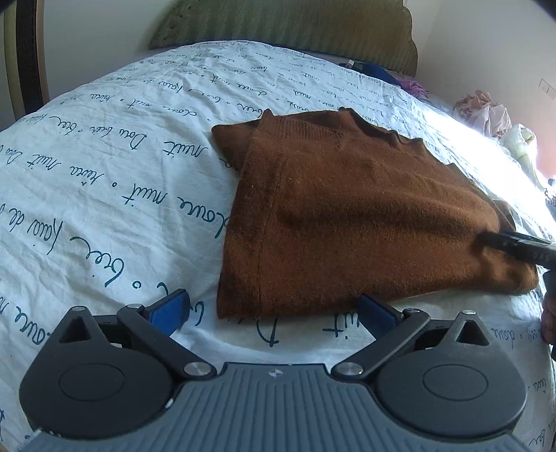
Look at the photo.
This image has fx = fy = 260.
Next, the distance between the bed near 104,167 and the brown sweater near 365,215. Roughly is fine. About 22cm.
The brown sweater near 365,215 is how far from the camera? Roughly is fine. Maybe 19cm.
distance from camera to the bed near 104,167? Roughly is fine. Its depth is about 18cm.
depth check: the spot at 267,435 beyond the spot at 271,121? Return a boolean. False
